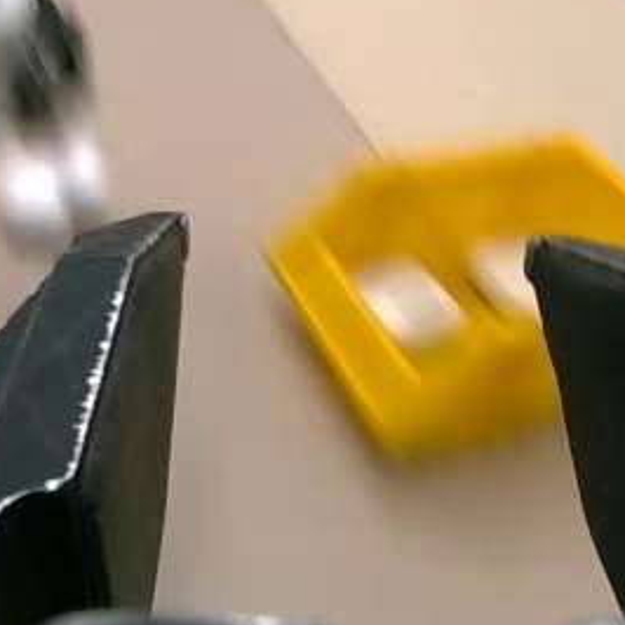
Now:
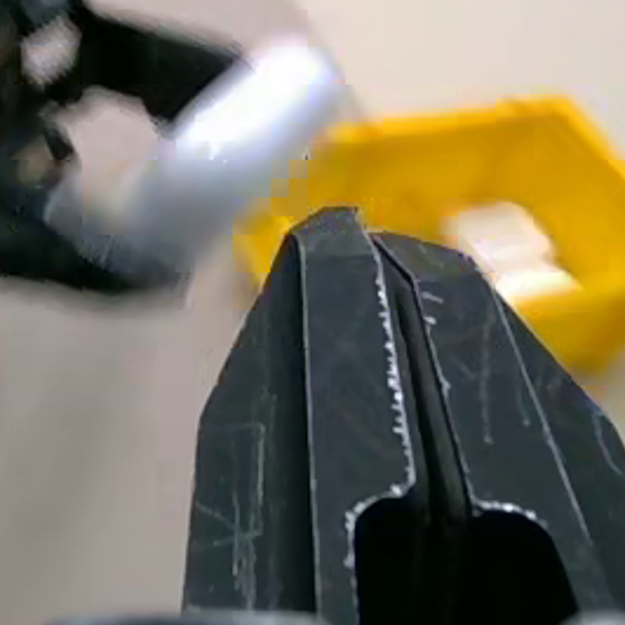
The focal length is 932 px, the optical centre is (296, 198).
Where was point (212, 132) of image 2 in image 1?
moved
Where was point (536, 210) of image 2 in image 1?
hidden
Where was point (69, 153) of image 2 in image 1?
moved
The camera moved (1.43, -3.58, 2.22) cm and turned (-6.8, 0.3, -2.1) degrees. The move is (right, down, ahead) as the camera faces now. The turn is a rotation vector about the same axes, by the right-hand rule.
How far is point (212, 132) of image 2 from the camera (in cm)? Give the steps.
In image 1: it moved, so can't triangulate
Depth by eye ~ 20.1 cm
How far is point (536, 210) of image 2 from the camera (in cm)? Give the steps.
In image 1: hidden, so can't triangulate
Depth by eye ~ 45.9 cm
